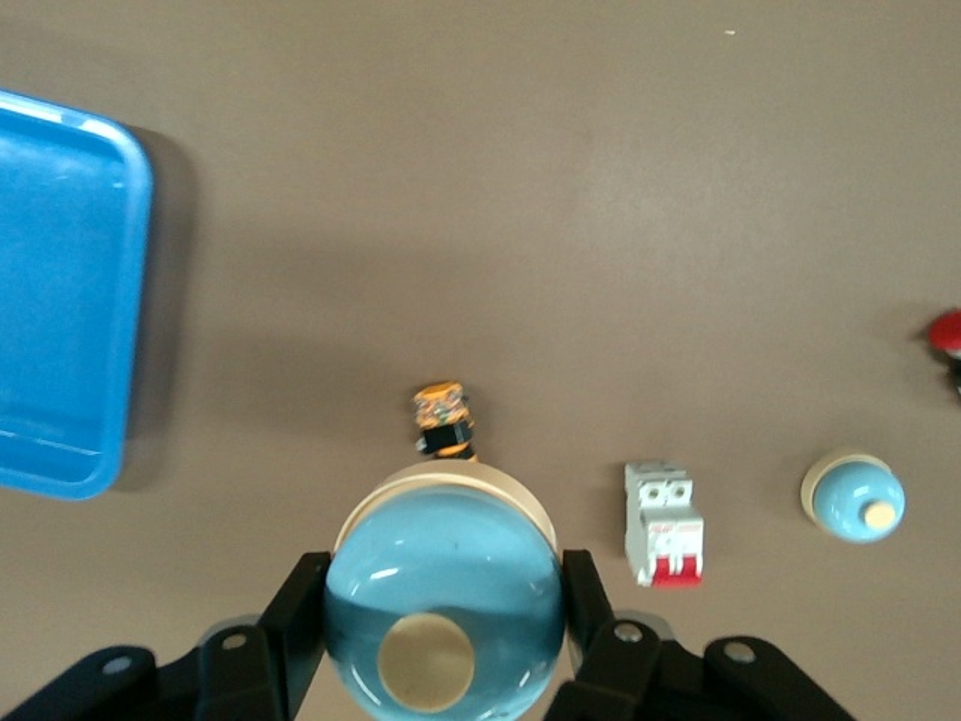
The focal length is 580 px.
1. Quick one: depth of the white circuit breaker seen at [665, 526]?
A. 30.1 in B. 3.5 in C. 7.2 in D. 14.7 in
D
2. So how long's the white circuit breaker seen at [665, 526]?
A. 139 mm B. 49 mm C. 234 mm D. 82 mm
D
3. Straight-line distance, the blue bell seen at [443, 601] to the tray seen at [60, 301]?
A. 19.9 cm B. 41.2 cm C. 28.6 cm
B
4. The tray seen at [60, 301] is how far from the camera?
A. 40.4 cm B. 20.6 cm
A
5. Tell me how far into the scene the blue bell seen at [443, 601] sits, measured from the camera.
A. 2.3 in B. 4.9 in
B
